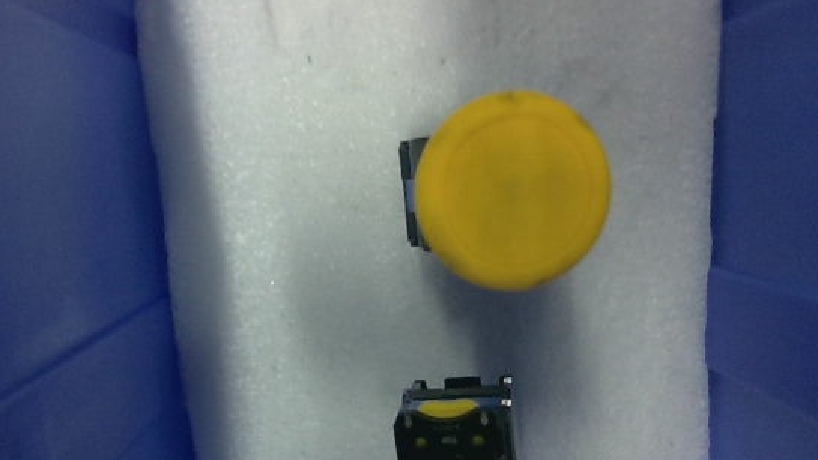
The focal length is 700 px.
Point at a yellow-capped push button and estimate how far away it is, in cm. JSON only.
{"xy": [513, 179], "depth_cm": 13.5}
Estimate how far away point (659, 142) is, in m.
0.213
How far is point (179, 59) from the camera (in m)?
0.209
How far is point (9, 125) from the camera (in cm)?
13.8
